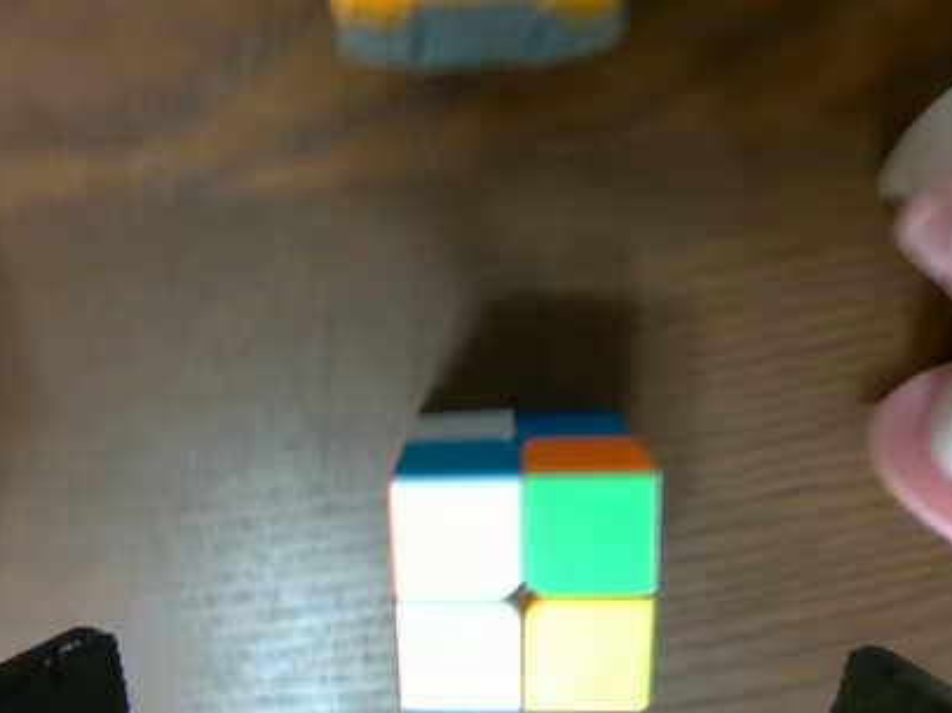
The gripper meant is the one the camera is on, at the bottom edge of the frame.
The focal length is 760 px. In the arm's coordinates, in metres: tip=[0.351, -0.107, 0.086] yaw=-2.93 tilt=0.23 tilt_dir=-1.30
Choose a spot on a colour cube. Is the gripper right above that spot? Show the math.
Colour cube: at (524, 489)
Going straight down, the gripper lands at: (478, 555)
Gap right in the picture ~ 0.008 m
Gap up in the picture ~ 0.013 m
Picture right, in the arm's axes = (cos(yaw), sin(yaw)) = (cos(-2.93), sin(-2.93)) = (-0.978, -0.210)
Picture up, in the arm's axes = (-sin(yaw), cos(yaw)) = (0.210, -0.978)
Move = gap right * picture right + gap up * picture up = 0.008 * (-0.978, -0.210) + 0.013 * (0.210, -0.978) = (-0.005, -0.014) m
New position = tip + move = (0.351, -0.107) + (-0.005, -0.014) = (0.346, -0.121) m
Length of the move = sqrt((-0.005)**2 + (-0.014)**2) = 0.015 m
Lined up (within 0.02 m)? 0.015 < 0.02, so yes
